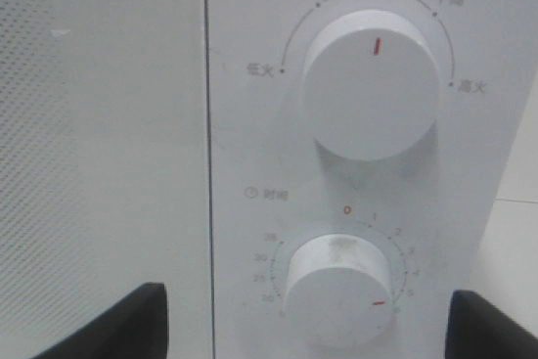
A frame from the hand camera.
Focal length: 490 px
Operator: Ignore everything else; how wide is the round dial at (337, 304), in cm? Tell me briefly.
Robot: 3.3 cm, roughly.
